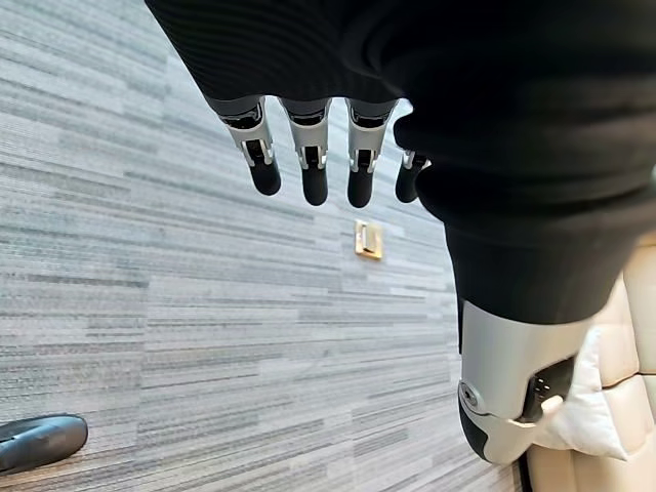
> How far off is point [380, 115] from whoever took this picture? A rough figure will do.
5 in
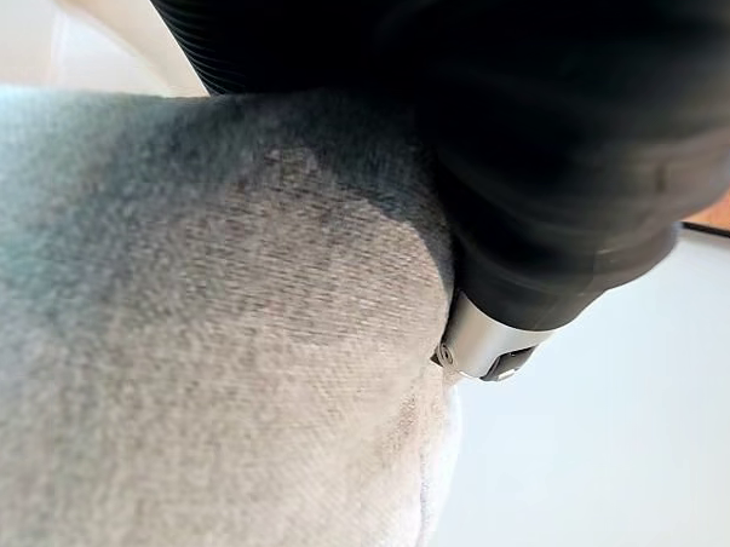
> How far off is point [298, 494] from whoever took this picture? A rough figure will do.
3 in
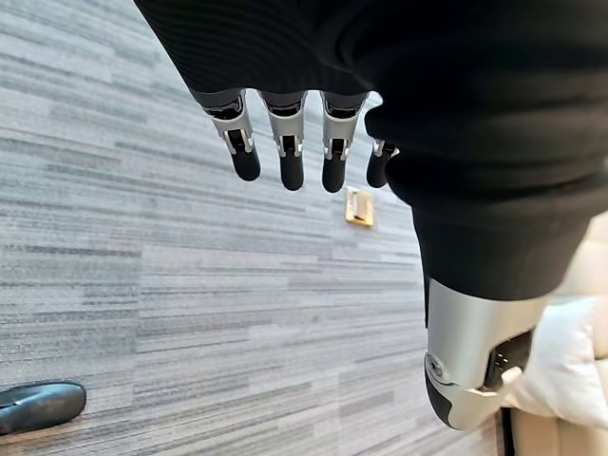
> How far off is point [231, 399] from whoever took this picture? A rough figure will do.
25 in
